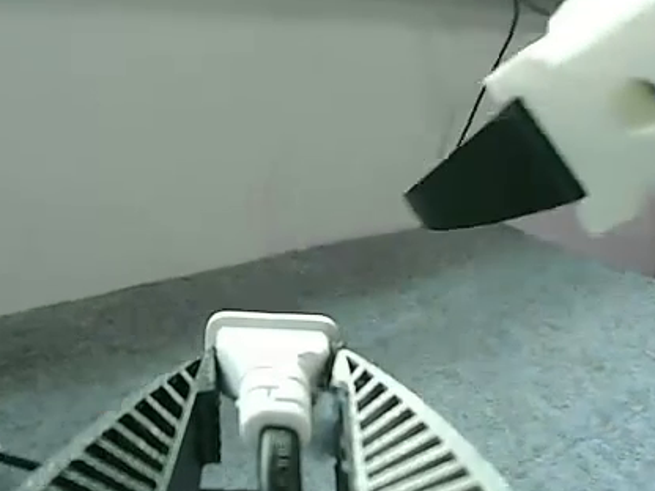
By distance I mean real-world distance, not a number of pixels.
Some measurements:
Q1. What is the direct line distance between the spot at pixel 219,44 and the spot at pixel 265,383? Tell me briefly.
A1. That's roughly 447 mm.

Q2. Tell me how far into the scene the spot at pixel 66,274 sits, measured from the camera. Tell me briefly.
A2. I'd estimate 490 mm.

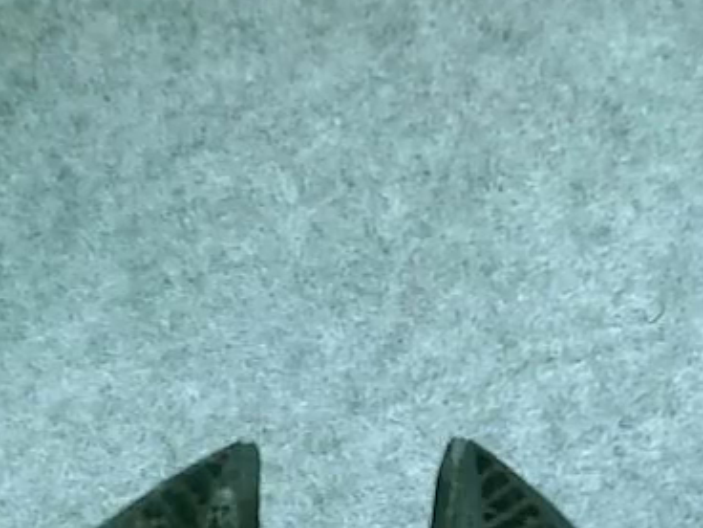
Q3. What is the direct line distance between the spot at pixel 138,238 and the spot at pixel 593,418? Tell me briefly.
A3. That's roughly 115 mm.

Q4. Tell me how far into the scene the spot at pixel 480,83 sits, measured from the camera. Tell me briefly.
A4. I'd estimate 198 mm.

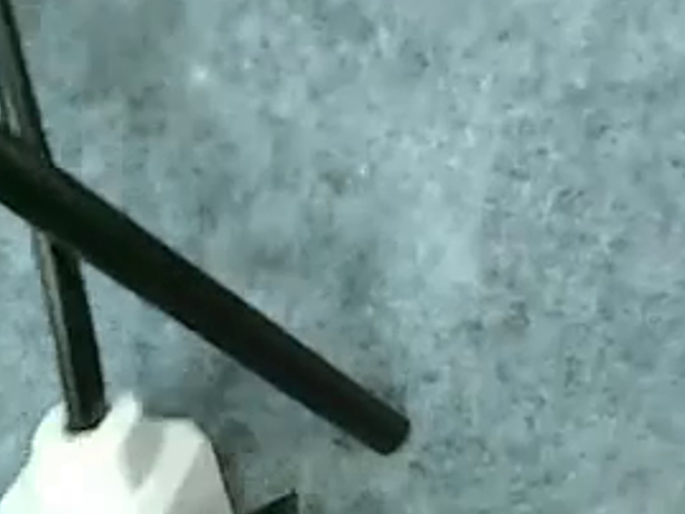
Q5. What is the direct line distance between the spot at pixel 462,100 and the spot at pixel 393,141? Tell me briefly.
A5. That's roughly 8 mm.

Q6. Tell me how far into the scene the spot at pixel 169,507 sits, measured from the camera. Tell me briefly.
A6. I'd estimate 121 mm.

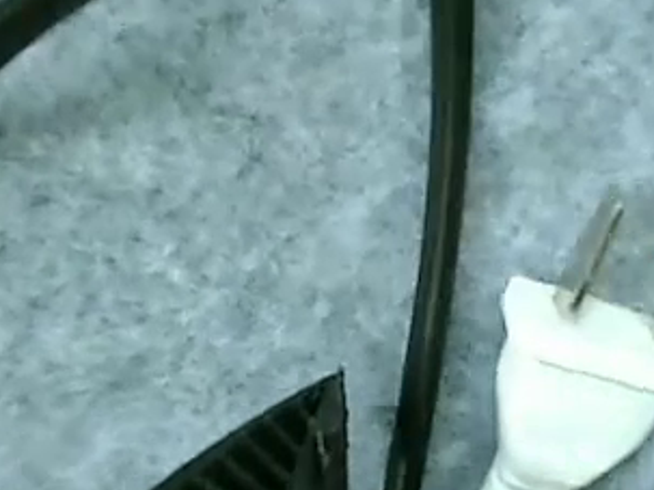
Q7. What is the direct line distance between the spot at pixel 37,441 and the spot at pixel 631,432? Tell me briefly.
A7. That's roughly 76 mm.

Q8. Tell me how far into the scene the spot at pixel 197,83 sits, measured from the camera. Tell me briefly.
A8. I'd estimate 111 mm.

